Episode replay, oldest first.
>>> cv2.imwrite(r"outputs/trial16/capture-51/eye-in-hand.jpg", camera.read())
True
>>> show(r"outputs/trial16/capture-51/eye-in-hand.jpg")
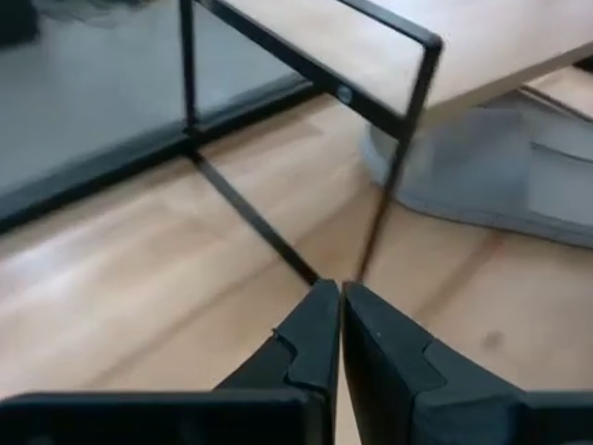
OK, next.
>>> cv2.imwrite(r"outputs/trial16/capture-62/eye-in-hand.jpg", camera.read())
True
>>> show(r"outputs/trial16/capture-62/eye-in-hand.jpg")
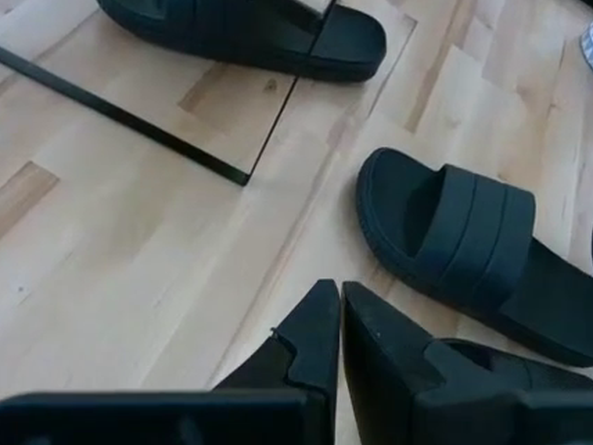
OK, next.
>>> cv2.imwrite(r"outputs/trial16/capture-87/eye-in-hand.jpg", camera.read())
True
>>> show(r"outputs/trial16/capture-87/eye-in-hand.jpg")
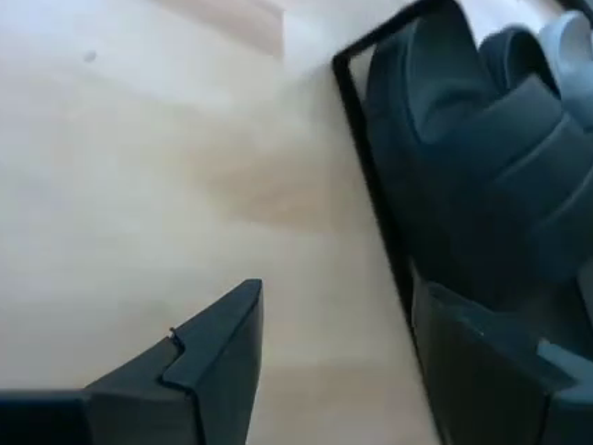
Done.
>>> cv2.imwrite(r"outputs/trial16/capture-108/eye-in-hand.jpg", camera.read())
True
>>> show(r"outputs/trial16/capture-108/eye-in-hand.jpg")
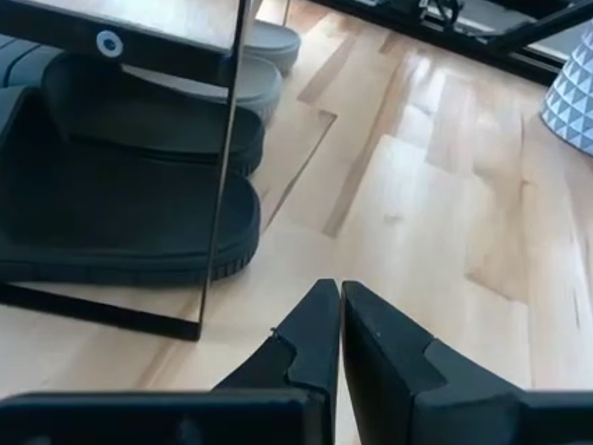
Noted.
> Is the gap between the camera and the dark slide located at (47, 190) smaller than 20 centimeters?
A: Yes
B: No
B: No
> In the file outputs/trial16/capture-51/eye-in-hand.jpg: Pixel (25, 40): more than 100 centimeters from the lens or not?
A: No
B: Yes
B: Yes
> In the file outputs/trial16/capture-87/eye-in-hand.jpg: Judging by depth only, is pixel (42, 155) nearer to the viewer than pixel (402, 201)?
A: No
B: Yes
B: Yes
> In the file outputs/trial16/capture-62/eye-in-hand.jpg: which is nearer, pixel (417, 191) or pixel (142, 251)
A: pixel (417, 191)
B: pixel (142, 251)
B: pixel (142, 251)
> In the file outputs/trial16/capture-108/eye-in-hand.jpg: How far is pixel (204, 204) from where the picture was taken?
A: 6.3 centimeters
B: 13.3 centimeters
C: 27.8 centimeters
C: 27.8 centimeters
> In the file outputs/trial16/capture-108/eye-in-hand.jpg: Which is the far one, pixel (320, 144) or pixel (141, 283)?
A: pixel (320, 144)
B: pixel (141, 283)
A: pixel (320, 144)
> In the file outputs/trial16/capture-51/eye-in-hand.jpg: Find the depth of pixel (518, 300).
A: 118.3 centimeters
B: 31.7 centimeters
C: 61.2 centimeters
B: 31.7 centimeters
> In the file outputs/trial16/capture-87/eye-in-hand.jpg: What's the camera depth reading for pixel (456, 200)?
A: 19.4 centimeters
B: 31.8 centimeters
A: 19.4 centimeters
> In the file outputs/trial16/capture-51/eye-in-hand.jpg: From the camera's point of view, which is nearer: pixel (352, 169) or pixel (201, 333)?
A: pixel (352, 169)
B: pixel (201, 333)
B: pixel (201, 333)
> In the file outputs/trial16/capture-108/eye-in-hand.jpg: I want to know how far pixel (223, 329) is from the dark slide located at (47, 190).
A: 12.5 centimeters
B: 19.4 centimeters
A: 12.5 centimeters
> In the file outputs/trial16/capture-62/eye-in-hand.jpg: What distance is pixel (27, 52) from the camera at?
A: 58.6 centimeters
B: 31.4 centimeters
B: 31.4 centimeters
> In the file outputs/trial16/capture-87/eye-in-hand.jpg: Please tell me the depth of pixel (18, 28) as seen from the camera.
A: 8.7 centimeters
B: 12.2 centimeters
B: 12.2 centimeters
